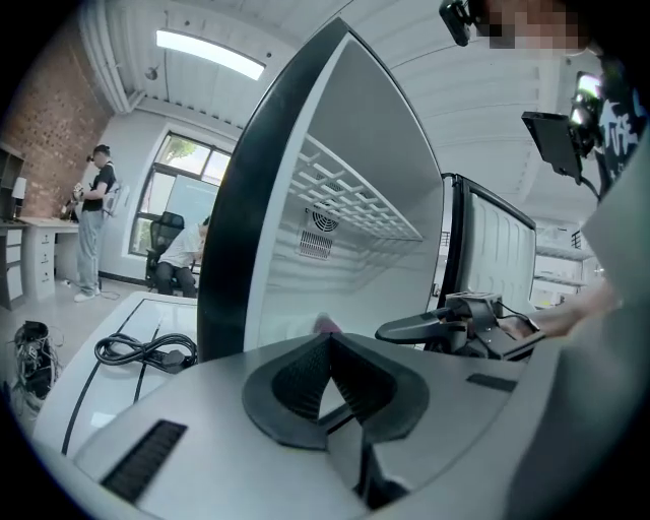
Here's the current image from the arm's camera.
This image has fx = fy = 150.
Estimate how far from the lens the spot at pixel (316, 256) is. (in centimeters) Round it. 35 centimeters.
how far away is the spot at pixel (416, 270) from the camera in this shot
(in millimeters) The camera is 341 millimeters from the spot at pixel (416, 270).
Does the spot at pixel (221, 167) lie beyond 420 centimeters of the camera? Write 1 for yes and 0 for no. 0
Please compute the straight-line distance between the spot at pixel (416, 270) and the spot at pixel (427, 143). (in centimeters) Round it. Close to 28 centimeters.
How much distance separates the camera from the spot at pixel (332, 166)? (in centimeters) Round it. It's about 15 centimeters away.
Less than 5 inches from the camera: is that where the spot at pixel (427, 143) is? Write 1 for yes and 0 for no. 0
